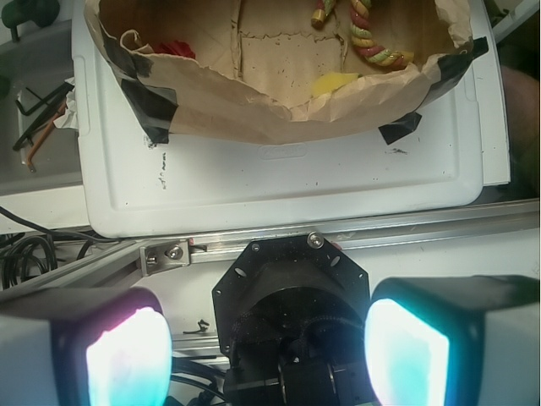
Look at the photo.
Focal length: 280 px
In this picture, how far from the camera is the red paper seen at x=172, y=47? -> 27.3 cm
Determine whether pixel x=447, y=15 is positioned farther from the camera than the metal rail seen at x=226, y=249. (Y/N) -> N
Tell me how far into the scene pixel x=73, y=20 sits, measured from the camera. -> 28.5 cm
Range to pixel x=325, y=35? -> 27.9 cm
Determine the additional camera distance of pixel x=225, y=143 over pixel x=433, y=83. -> 11.5 cm
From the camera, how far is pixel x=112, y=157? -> 28.6 cm
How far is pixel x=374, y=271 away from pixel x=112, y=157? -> 29.1 cm
